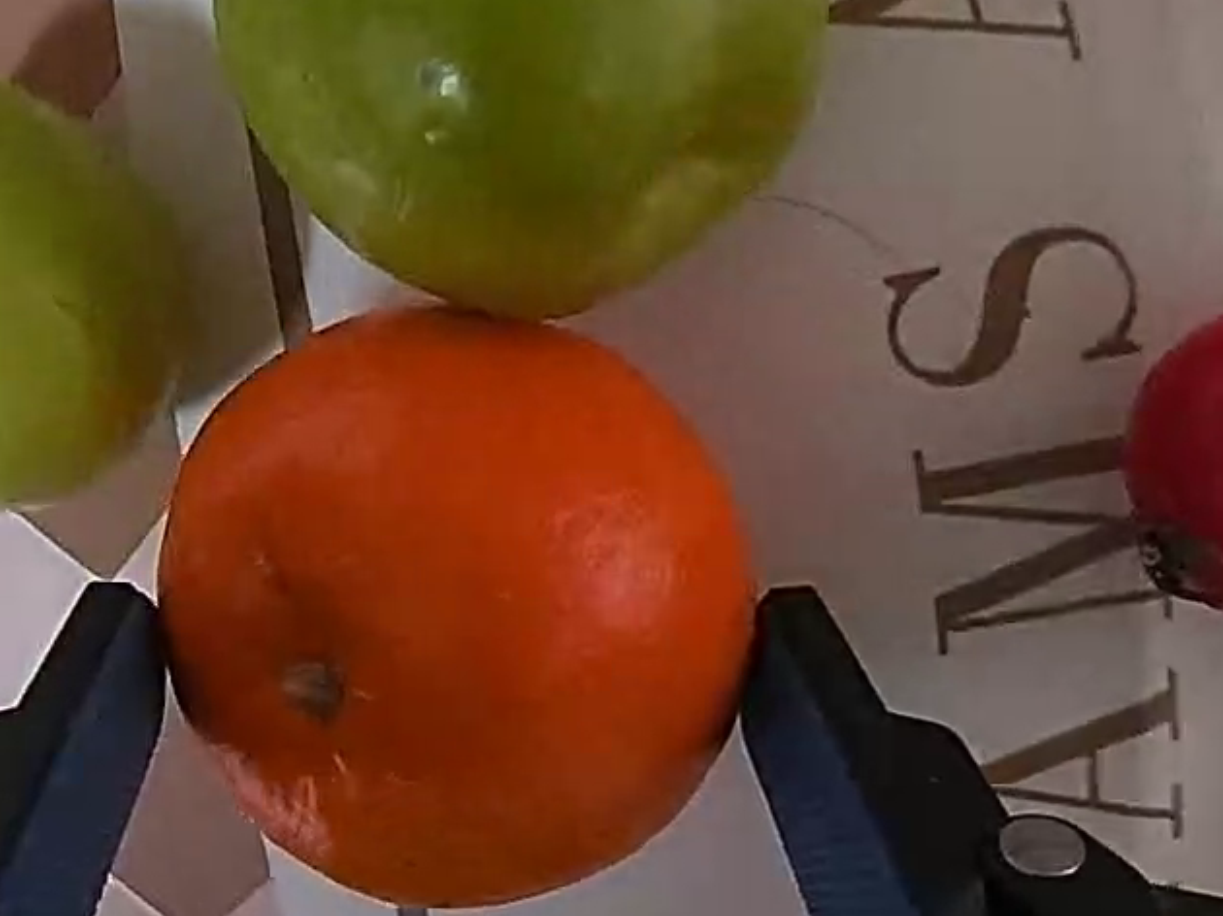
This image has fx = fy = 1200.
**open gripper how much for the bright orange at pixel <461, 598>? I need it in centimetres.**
I'd put it at 5.3 centimetres.

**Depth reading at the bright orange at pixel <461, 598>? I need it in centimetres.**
I'd estimate 9.1 centimetres.

